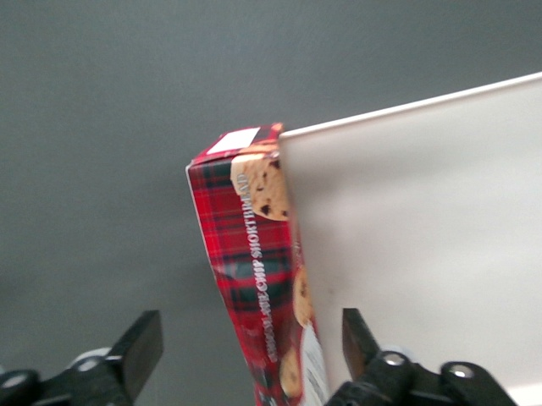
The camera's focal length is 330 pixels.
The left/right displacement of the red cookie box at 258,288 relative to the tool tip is 0.6 cm to the right.
